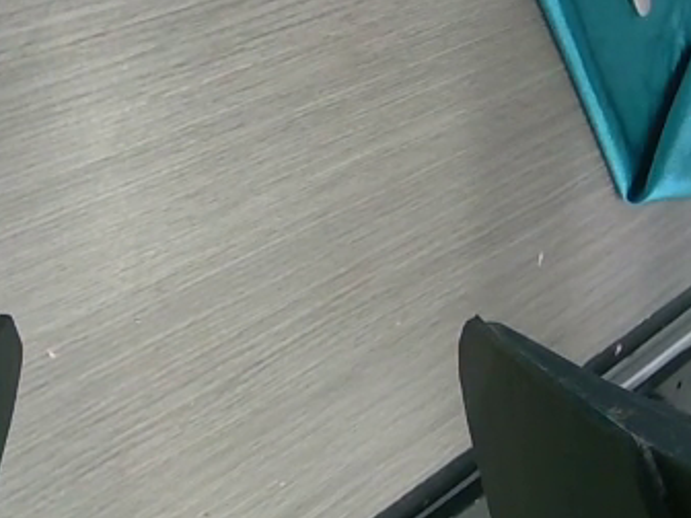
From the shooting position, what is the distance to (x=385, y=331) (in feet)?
1.287

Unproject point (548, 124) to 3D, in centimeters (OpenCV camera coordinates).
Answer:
(10.4, -7.0, 43.0)

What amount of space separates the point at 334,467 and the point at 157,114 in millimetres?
204

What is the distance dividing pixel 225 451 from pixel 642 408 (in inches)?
10.50

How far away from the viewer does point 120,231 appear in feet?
0.915

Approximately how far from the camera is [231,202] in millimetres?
308

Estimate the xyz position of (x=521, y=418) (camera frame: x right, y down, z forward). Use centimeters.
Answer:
(2.5, 2.3, 12.0)

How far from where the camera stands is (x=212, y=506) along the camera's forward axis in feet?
1.152

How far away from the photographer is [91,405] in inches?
11.53

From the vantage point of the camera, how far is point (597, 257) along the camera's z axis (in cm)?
50.4

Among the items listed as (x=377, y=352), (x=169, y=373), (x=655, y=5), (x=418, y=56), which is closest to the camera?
(x=169, y=373)

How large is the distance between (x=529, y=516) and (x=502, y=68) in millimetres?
305

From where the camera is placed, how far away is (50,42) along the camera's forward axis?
24.1 cm

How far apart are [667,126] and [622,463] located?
1.463ft

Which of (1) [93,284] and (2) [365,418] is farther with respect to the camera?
(2) [365,418]

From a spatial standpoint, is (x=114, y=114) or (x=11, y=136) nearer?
(x=11, y=136)

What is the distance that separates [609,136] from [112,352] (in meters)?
0.305

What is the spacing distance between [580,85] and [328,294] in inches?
7.22

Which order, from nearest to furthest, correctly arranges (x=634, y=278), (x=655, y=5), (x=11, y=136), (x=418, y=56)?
1. (x=11, y=136)
2. (x=418, y=56)
3. (x=655, y=5)
4. (x=634, y=278)

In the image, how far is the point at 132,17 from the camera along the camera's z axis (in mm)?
258

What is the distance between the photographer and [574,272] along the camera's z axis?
0.491 metres

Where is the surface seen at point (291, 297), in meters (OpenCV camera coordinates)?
(-0.024, 0.016, 0.344)

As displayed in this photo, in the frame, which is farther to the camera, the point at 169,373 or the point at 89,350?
the point at 169,373
